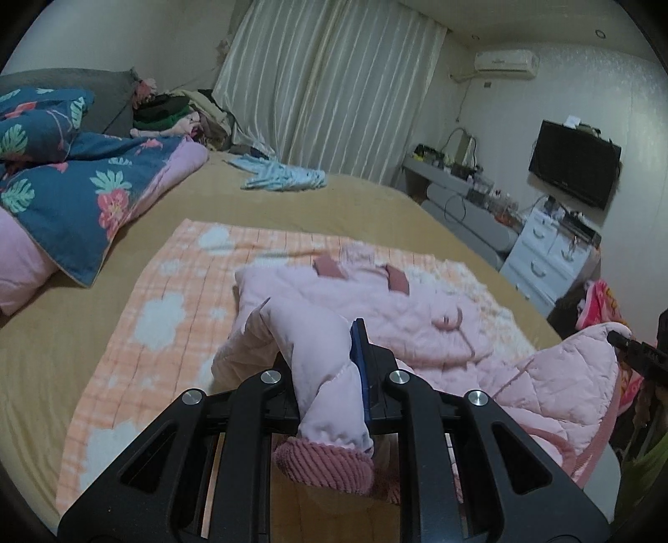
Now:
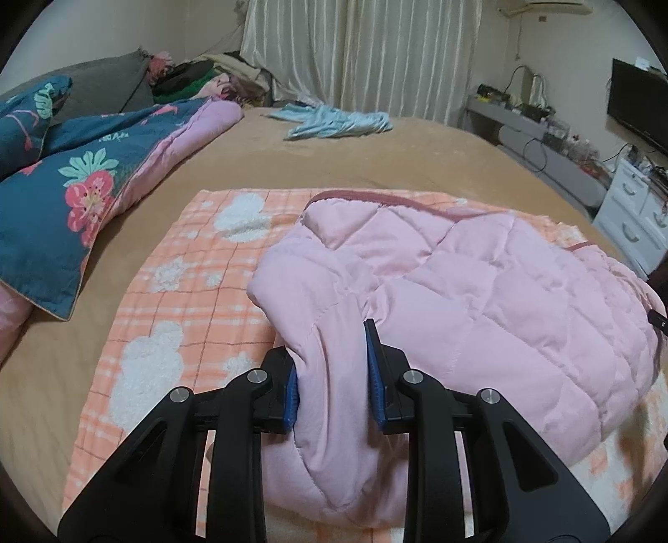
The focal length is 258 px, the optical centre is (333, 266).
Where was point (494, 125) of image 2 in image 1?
[425, 182]
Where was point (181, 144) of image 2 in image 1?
[167, 179]
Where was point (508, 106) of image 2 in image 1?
[440, 165]
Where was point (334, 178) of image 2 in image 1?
[275, 223]
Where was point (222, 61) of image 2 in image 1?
[196, 99]
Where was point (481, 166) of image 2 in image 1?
[391, 219]
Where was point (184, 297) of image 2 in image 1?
[183, 280]
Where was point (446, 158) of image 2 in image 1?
[362, 212]
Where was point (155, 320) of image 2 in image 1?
[165, 290]
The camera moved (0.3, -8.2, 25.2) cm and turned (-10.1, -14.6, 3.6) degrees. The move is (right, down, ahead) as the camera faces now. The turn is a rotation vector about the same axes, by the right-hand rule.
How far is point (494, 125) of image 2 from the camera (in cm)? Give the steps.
Match in image 1: (425, 182)
Lens distortion: too large to triangulate
Estimated depth ≈ 186.2 cm
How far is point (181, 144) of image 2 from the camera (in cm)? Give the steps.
Match in image 1: (167, 179)
Lens distortion: too large to triangulate
Estimated depth ≈ 57.5 cm
